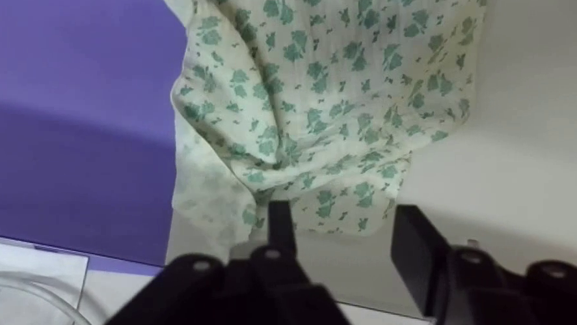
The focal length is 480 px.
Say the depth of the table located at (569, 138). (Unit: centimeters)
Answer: 49.6 centimeters.
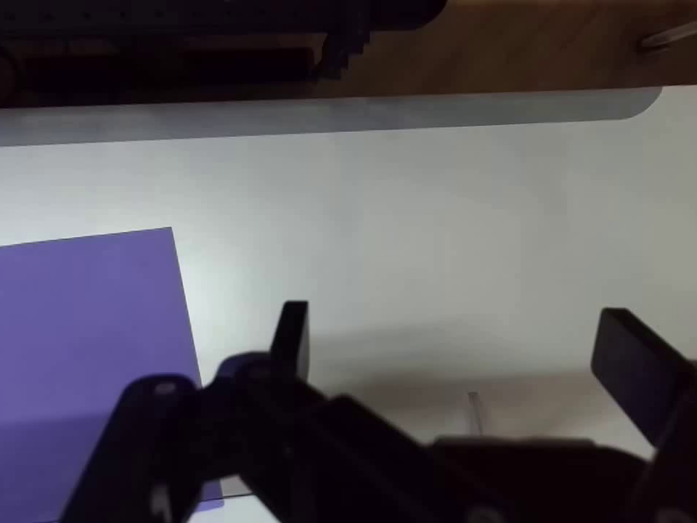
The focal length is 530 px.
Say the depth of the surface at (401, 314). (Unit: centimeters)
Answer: 60.7 centimeters.
